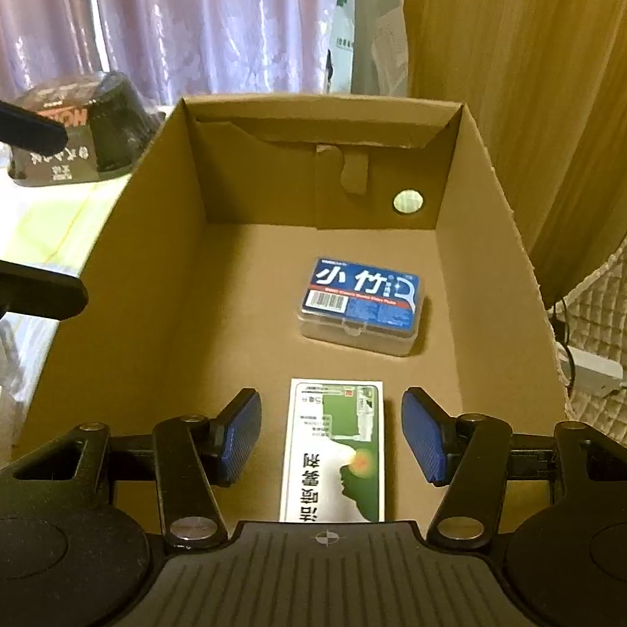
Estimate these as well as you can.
The side of the image the open cardboard box at <498, 263> must move toward to reach the green-and-white carton at <332, 452> is the left.
The answer for where the black instant-noodle bowl at <85, 129> is vertically in the image relative to the white power strip at <593, 370> is up.
To reach the horizontal middle of the picture, the white power strip at <593, 370> must slide left.
the depth move for the white power strip at <593, 370> to reach the green-and-white carton at <332, 452>, relative to the camera, is closer
